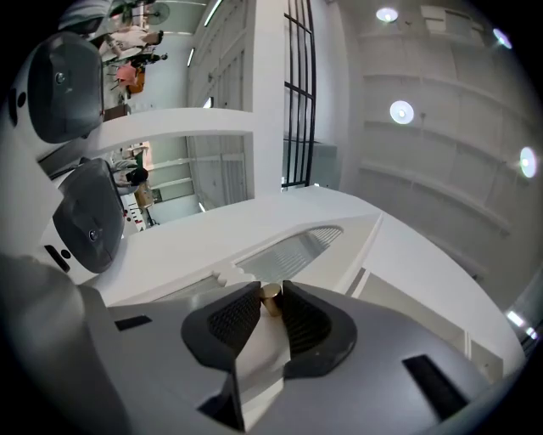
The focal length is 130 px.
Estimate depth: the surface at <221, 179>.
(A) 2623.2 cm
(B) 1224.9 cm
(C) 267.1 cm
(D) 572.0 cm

(C)

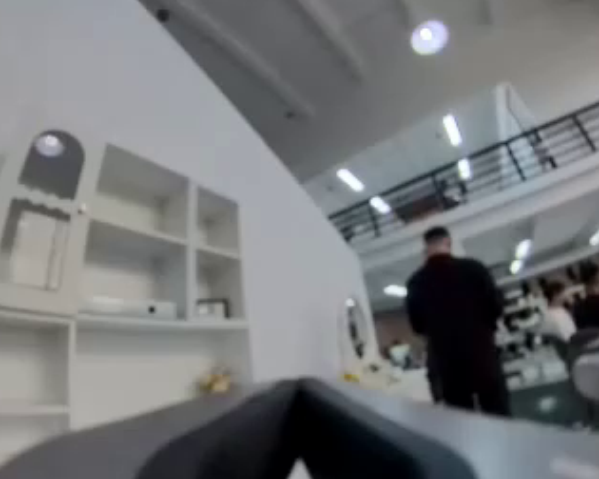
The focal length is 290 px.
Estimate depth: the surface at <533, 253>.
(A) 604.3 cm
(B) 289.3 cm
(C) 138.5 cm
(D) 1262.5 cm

(A)

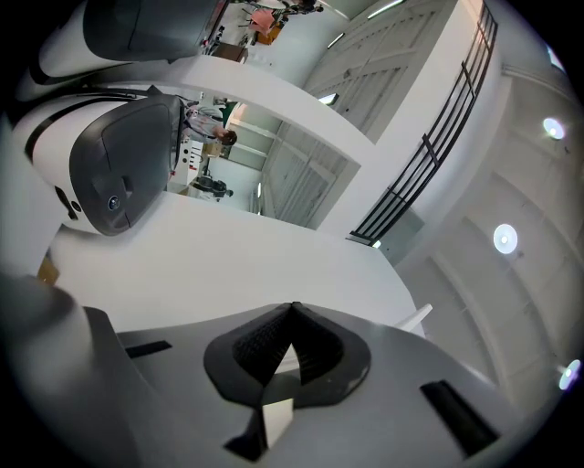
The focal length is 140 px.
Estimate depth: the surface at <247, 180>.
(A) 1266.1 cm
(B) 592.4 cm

(B)

